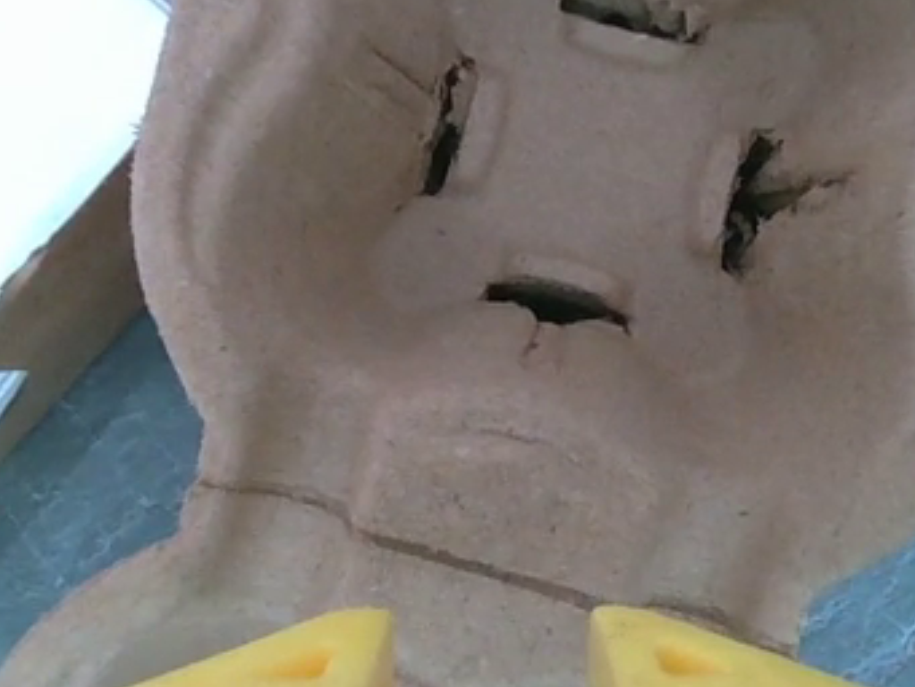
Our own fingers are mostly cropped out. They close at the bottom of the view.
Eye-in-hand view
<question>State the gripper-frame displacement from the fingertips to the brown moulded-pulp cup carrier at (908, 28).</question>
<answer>right 2.0 inches, up 1.6 inches, forward 2.4 inches</answer>
